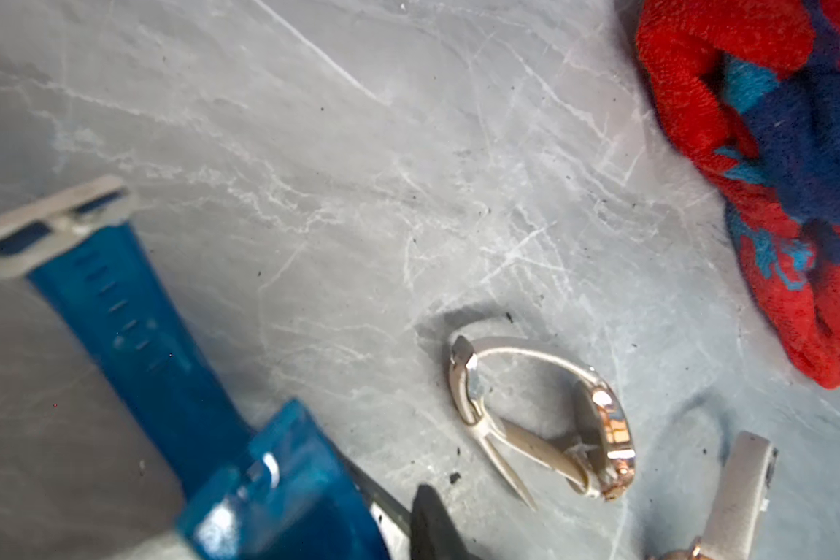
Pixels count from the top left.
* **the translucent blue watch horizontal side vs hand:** left
